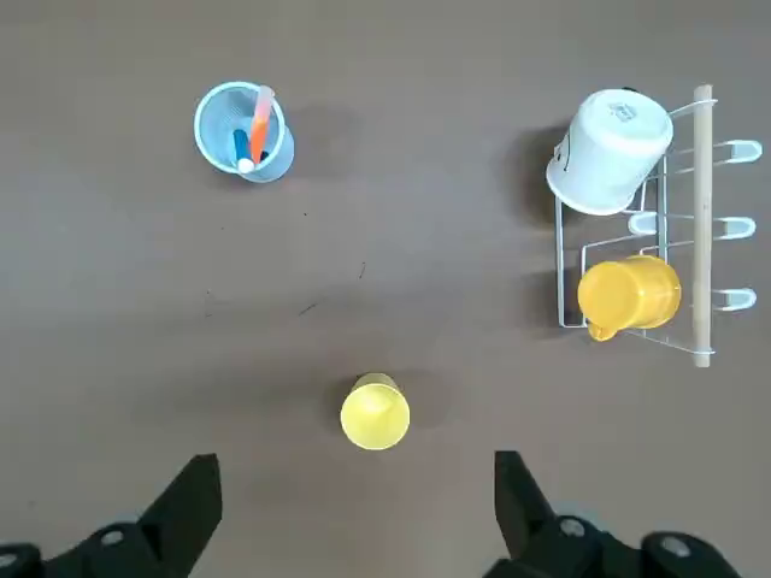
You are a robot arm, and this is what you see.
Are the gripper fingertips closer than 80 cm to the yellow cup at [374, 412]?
Yes
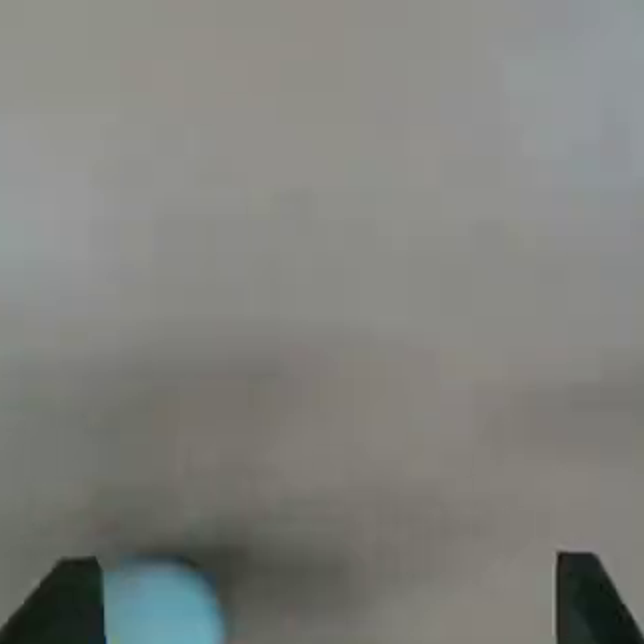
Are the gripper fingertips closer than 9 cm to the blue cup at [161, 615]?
No
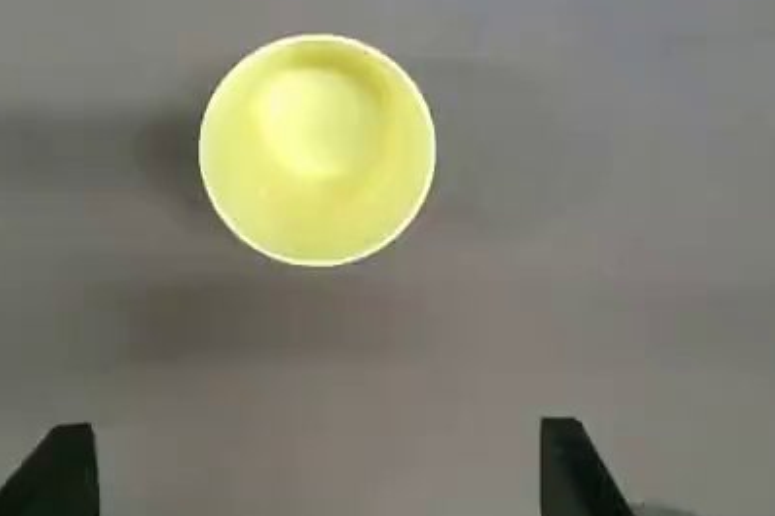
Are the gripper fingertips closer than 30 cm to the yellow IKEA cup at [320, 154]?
Yes
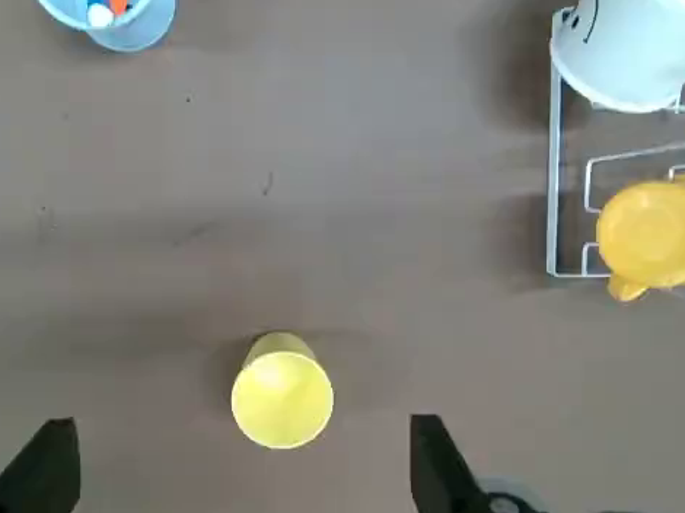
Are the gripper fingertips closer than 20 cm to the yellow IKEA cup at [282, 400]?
No
